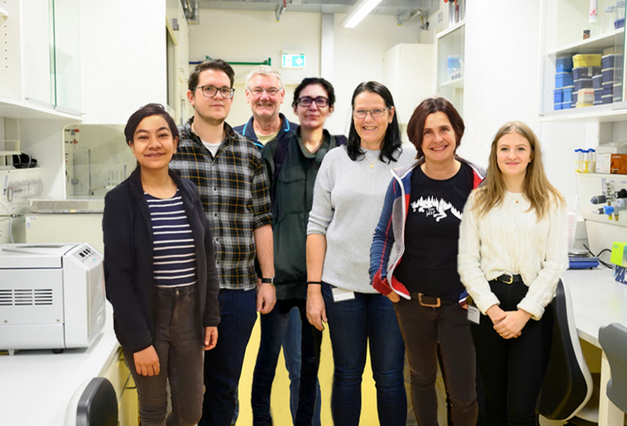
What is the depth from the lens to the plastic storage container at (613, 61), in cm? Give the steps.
Edges: (601, 61), (623, 59)
Real size across the view ~ 9.1 cm
Size in the image = sqrt((623 - 601)**2 + (61 - 59)**2) = 22 px
Focal length ~ 580 px
Distance from the camera = focal length * real size / size in the image = 580 * 9.1 / 22 = 239.9 cm
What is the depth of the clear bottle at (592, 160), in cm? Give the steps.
Edges: (592, 148), (591, 172)
Real size across the view ~ 11.9 cm
Size in the image = sqrt((592 - 591)**2 + (172 - 148)**2) = 24 px
Distance from the camera = focal length * real size / size in the image = 580 * 11.9 / 24 = 287.6 cm
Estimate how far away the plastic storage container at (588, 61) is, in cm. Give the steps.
Edges: (572, 60), (601, 58)
Real size across the view ~ 13.0 cm
Size in the image = sqrt((601 - 572)**2 + (60 - 58)**2) = 29 px
Distance from the camera = focal length * real size / size in the image = 580 * 13.0 / 29 = 260.0 cm
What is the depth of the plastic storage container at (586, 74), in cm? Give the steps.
Edges: (572, 73), (601, 70)
Real size across the view ~ 12.8 cm
Size in the image = sqrt((601 - 572)**2 + (73 - 70)**2) = 29 px
Distance from the camera = focal length * real size / size in the image = 580 * 12.8 / 29 = 256.0 cm
